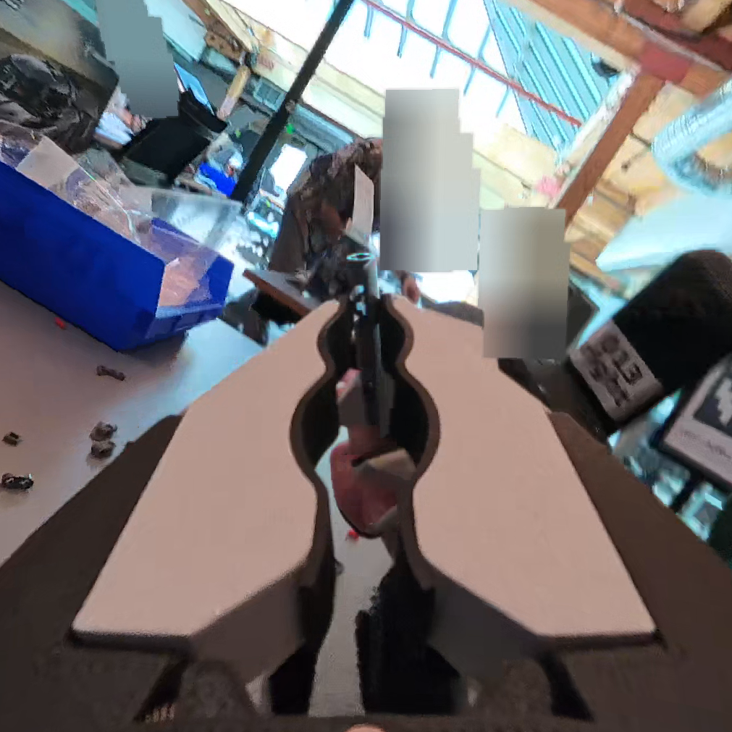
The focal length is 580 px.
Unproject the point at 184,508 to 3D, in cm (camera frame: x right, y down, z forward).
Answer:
(-2.4, 1.9, 7.8)

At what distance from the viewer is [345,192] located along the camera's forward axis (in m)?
2.71

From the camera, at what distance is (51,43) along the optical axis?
0.64 meters

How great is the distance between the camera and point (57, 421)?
15.79 inches

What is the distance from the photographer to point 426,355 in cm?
10.9

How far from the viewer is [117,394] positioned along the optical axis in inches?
19.07

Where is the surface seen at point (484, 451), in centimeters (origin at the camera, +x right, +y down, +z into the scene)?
(1.8, 1.3, 8.7)

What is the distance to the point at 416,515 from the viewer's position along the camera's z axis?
77mm

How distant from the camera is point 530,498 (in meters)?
0.08

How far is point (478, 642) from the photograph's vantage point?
6.7 centimetres

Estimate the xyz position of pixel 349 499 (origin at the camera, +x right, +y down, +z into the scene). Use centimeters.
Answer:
(-0.7, 5.6, 24.6)

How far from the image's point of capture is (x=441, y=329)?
0.381ft
